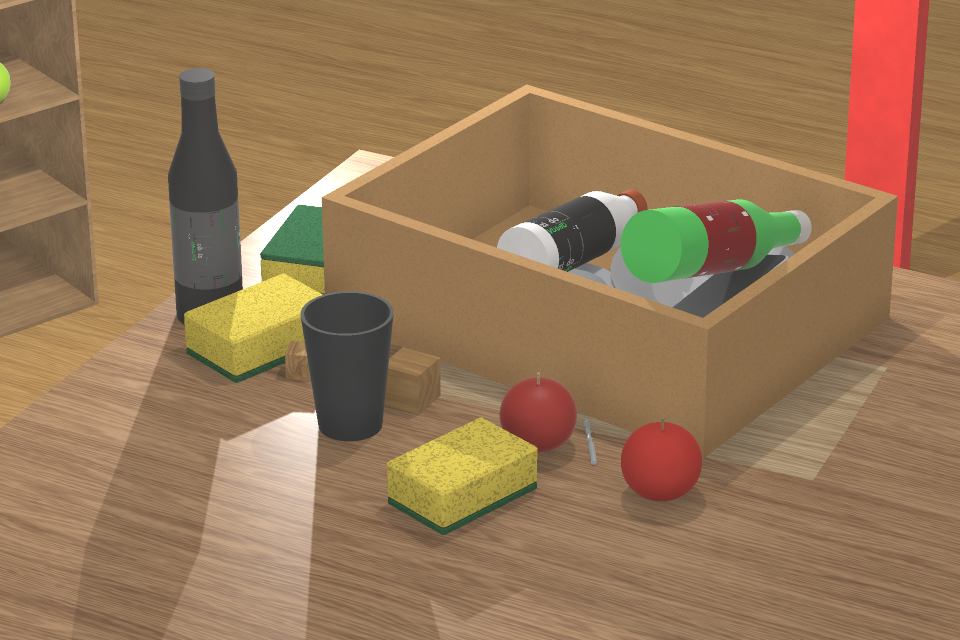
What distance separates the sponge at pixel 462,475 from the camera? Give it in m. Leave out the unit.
2.26
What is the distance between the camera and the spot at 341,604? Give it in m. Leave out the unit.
2.17
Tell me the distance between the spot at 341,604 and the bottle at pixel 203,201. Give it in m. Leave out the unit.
0.47
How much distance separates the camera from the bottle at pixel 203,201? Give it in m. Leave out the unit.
2.49
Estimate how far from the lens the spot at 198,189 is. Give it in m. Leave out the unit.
2.49
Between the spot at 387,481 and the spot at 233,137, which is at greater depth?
spot at 233,137
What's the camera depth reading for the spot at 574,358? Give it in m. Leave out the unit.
2.40
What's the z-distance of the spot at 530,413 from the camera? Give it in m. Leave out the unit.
2.33
